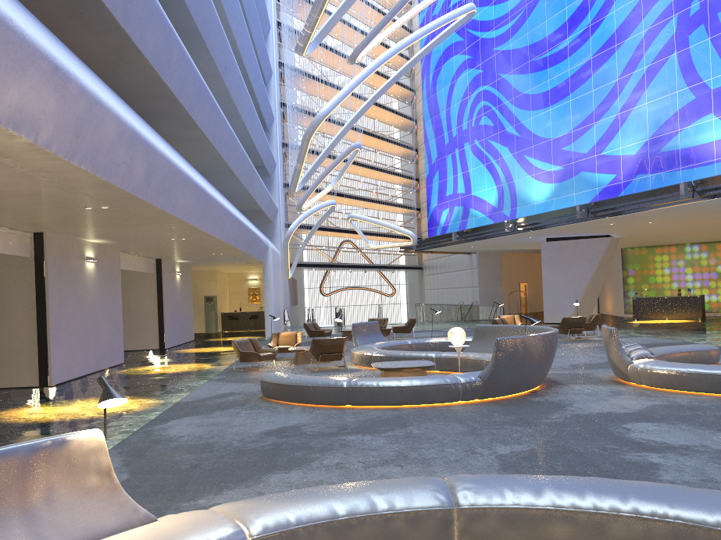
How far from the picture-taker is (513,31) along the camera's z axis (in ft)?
107

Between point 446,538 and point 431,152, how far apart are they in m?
37.7

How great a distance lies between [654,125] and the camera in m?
24.4

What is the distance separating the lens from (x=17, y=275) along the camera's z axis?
1519cm

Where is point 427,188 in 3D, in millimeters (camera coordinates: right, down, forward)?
(4005, -4864, 41587)

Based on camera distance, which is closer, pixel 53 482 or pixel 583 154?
pixel 53 482

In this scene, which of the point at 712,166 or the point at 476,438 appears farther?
the point at 712,166

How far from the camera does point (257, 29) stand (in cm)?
3200

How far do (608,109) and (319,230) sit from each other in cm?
2422

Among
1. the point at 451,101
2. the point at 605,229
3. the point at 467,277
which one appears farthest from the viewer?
the point at 467,277

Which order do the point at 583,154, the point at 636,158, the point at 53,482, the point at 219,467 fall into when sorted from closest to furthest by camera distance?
the point at 53,482 < the point at 219,467 < the point at 636,158 < the point at 583,154

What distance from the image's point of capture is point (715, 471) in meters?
6.31

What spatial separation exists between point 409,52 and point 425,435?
185 ft

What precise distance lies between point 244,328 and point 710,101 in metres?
25.4

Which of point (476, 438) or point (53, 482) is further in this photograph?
point (476, 438)

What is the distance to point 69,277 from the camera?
16518mm

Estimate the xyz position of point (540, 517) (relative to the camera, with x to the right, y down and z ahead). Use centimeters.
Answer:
(114, 157, 437)

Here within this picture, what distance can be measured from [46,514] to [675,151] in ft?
78.4

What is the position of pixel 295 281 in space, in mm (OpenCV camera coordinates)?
(-5123, 903, 54565)

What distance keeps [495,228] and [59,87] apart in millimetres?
25987

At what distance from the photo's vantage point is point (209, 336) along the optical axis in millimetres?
33975

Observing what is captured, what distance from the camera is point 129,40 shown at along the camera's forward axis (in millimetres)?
13089

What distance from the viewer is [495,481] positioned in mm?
4728
